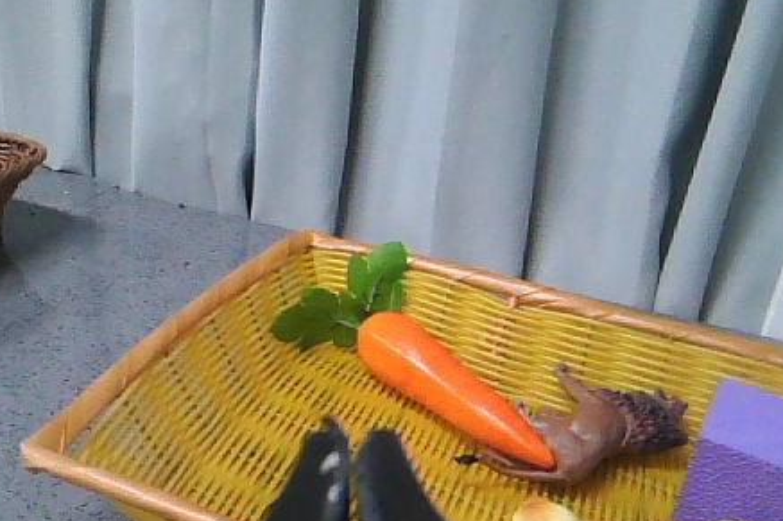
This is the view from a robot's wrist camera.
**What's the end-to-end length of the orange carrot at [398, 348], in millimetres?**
143

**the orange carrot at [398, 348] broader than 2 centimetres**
Yes.

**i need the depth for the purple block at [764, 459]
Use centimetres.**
40.8

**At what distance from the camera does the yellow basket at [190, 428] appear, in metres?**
0.451

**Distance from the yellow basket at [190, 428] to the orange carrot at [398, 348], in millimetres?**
134

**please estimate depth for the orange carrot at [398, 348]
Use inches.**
20.4

